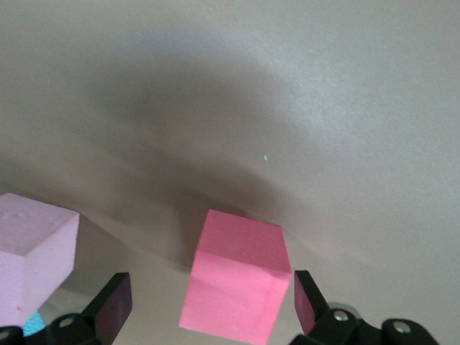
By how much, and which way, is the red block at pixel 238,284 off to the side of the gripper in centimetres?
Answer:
right 1.5 centimetres
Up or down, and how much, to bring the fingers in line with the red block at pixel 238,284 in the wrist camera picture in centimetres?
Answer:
down 0.7 centimetres
